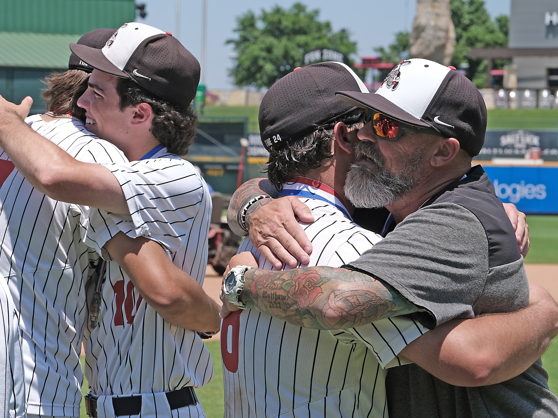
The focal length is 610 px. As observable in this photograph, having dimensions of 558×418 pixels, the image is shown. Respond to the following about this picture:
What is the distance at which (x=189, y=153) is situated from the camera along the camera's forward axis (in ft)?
73.6

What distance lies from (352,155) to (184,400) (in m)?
1.13

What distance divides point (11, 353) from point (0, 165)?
964 millimetres

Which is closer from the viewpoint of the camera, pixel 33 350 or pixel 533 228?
pixel 33 350

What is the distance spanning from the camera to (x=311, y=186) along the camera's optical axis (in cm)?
207

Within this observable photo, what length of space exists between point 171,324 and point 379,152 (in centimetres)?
103

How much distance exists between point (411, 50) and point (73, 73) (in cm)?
4192

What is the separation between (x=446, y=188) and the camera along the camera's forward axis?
6.25ft

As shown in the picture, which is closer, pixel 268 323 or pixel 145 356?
pixel 268 323

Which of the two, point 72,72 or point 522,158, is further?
point 522,158

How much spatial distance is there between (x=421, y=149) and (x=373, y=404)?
786 millimetres

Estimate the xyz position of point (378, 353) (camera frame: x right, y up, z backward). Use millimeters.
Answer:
(271, -392, -1667)

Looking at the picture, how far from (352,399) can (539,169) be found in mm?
20204

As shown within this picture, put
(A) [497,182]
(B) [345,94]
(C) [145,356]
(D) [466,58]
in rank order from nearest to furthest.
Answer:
(B) [345,94] < (C) [145,356] < (A) [497,182] < (D) [466,58]

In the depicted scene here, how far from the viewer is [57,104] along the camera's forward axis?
2654 mm

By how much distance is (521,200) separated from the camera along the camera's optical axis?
66.7 feet

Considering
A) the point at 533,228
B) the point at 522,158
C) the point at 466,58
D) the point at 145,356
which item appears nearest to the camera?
the point at 145,356

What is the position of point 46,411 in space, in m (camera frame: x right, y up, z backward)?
(-0.83, -0.72, -2.17)

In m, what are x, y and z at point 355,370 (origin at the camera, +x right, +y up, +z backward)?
(0.22, -0.47, -1.81)

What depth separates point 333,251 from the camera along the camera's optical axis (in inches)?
70.8

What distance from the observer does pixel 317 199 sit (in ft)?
6.67

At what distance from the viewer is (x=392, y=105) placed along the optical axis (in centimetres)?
187

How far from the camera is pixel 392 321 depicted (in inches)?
65.1
